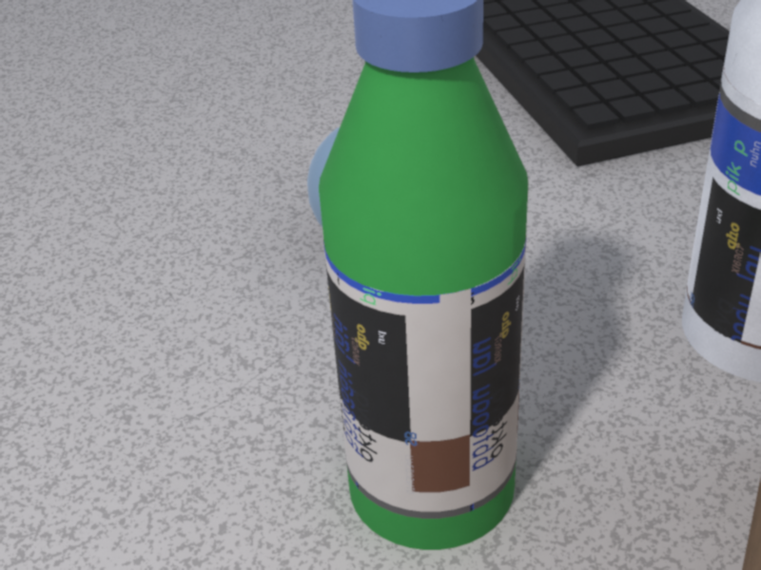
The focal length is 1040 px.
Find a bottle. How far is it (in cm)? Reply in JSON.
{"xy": [425, 277], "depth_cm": 25.5}
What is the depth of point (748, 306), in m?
0.354
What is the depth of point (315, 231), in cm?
45.8
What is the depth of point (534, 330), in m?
0.399
